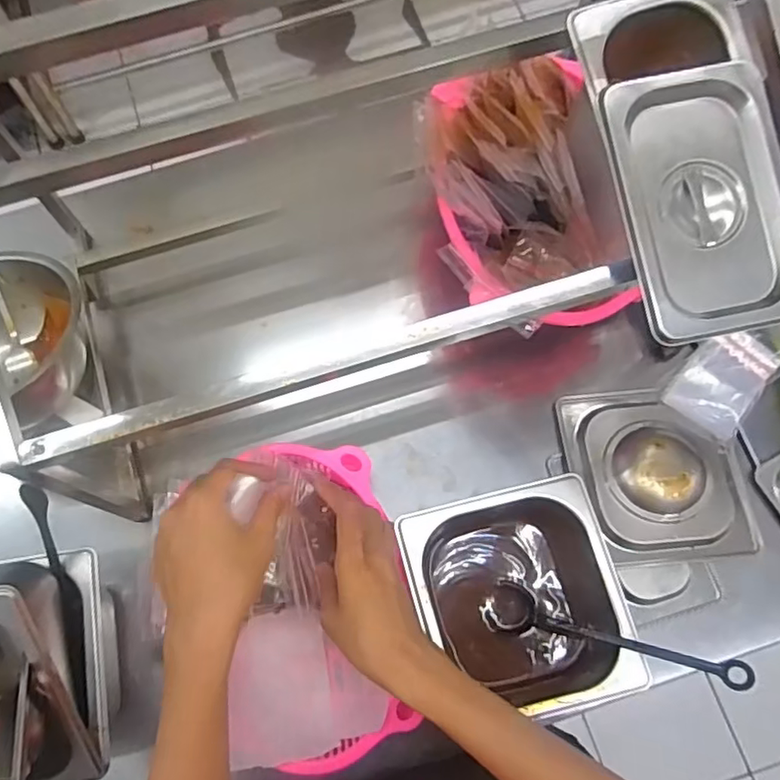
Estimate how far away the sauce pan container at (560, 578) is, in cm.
50.0
